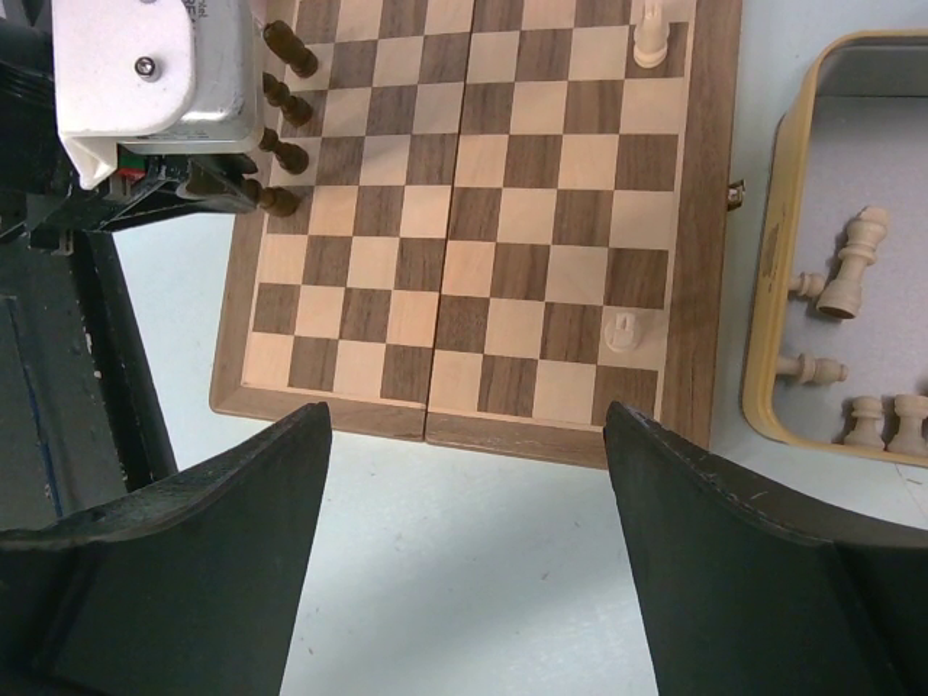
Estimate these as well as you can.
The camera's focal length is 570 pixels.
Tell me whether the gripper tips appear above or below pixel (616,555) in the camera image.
above
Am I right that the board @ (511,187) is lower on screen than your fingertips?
no
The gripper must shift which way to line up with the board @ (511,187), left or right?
right
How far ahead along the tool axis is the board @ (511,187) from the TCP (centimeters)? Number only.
18.1
